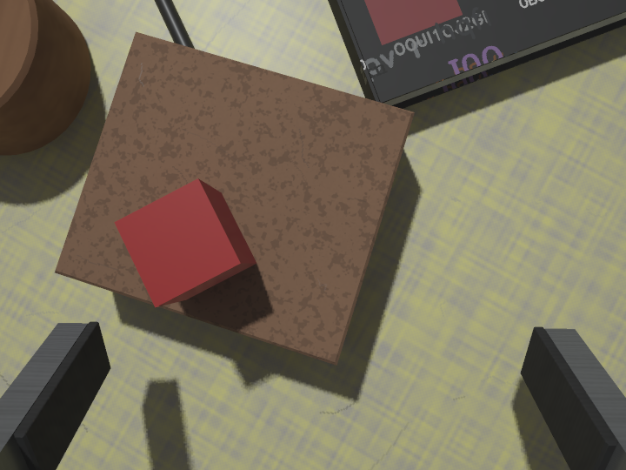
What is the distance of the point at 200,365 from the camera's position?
0.497 feet

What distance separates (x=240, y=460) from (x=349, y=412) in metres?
0.04

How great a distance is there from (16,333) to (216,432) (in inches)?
2.94

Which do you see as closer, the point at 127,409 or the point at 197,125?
the point at 197,125

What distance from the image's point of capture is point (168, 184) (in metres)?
0.12

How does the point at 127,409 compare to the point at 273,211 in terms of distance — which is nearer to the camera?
the point at 273,211

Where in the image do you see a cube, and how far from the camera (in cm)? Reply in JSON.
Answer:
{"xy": [184, 243], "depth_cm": 10.3}

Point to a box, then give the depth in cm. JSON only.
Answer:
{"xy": [269, 175], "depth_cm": 12.4}

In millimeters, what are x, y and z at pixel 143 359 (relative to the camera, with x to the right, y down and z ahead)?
(-55, 41, 152)

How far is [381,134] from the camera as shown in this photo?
0.12 metres

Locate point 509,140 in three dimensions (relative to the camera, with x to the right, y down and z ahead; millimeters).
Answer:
(64, -31, 151)

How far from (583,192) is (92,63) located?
6.63 inches

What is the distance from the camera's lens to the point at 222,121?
4.95 inches

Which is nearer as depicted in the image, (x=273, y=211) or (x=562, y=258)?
(x=273, y=211)

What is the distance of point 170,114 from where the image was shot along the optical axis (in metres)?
0.13

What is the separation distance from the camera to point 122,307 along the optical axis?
15.4cm

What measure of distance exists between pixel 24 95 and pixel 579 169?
0.17 meters

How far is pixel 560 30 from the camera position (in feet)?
0.45

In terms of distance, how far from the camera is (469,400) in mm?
147
